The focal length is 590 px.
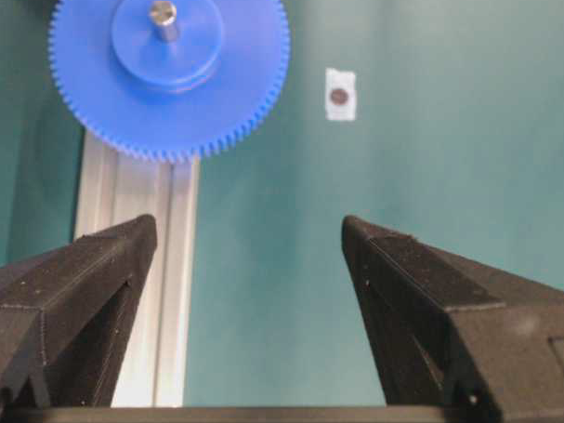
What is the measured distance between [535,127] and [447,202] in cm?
7.6

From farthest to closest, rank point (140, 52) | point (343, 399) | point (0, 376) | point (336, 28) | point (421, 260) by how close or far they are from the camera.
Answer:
1. point (336, 28)
2. point (343, 399)
3. point (140, 52)
4. point (421, 260)
5. point (0, 376)

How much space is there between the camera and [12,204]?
33.5 cm

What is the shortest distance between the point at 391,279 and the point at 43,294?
0.201 ft

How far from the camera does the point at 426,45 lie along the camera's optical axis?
1.225 ft

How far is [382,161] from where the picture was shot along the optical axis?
0.36 meters

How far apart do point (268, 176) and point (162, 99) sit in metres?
0.08

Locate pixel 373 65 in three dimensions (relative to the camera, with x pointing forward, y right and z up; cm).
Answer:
(36.7, 5.6, 9.0)

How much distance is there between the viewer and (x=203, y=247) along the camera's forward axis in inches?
13.29

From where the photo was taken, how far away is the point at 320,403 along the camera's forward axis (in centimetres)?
32.5

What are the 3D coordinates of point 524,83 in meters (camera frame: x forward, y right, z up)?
(0.374, 0.153, 0.081)

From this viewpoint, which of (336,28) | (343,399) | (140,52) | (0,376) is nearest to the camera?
(0,376)

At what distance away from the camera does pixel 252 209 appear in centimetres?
34.4

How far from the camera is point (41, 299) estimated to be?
88 millimetres

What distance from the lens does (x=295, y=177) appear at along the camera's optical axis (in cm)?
35.0

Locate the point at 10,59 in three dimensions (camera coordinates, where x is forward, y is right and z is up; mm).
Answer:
(355, -165, 93)

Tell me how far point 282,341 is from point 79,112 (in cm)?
16.3

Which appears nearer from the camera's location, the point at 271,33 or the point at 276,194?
the point at 271,33

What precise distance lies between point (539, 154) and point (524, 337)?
31.6cm

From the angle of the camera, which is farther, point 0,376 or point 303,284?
point 303,284

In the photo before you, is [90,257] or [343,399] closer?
[90,257]

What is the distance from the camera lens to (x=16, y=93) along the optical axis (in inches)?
13.79

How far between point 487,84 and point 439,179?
2.82 inches
